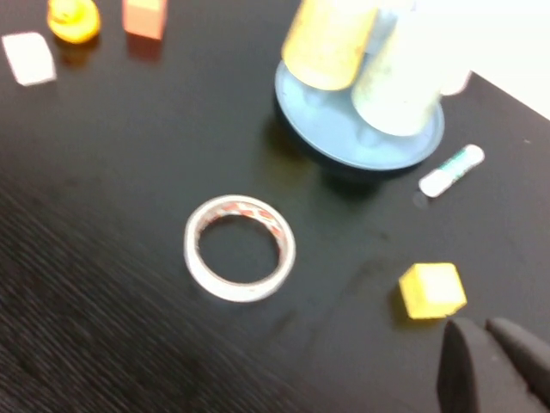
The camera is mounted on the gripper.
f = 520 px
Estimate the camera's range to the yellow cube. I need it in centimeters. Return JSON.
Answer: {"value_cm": 45.1}
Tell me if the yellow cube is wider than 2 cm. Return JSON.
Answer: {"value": true}
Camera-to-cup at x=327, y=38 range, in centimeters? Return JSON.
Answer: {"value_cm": 47.5}
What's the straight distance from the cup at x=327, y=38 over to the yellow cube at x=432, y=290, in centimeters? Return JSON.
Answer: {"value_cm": 24.4}
